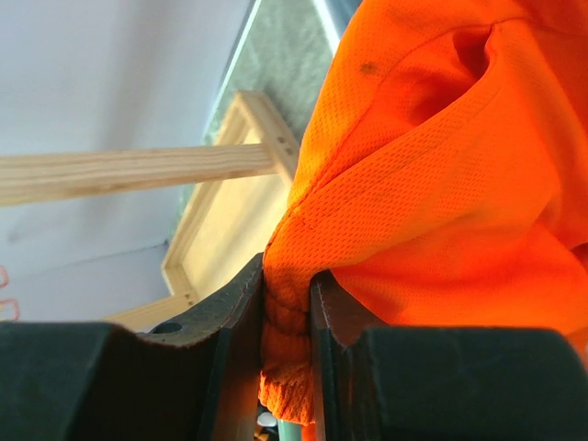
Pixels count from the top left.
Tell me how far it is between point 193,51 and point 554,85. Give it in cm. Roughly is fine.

about 58cm

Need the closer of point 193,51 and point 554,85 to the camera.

point 554,85

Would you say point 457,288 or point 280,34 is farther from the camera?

point 280,34

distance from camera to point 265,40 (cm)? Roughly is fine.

about 56cm

